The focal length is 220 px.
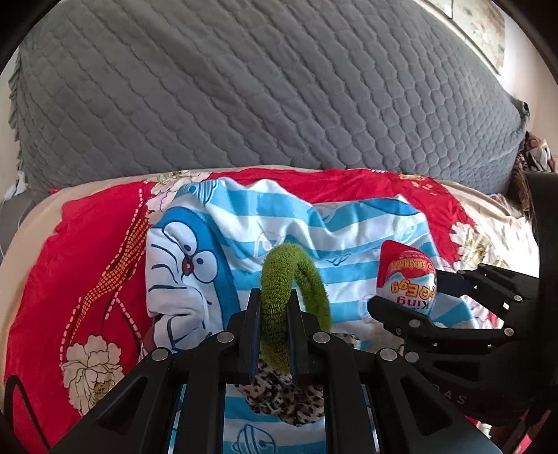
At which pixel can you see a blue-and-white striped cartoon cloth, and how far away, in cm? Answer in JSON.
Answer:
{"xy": [352, 223], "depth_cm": 20.1}

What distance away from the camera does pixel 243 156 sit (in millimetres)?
399

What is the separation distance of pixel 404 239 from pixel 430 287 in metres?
0.102

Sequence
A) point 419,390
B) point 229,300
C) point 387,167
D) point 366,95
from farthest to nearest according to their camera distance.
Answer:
point 387,167
point 366,95
point 229,300
point 419,390

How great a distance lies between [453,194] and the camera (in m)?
0.431

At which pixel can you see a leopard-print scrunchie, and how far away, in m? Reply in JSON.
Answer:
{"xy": [286, 398], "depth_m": 0.125}

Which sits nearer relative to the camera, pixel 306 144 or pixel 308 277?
pixel 308 277

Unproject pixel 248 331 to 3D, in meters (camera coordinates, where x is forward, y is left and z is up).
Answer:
(0.083, 0.012, -0.038)

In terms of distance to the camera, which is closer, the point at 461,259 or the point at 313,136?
the point at 461,259

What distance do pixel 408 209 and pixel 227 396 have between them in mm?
248

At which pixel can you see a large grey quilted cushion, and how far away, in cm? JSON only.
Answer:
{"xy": [244, 91], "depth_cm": 31.7}

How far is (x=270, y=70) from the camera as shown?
0.300 m

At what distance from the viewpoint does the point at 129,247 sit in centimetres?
21.2

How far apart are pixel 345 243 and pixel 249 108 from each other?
0.993ft

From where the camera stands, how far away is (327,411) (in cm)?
5.0

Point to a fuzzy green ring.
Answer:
(279, 279)

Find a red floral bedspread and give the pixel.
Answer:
(80,265)

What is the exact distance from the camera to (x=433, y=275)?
0.123 meters

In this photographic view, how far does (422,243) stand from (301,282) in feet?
0.571

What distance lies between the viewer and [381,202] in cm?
19.9

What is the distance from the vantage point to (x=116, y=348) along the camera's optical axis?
5.54 inches

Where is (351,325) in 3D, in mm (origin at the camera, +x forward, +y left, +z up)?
(188, -73, -83)
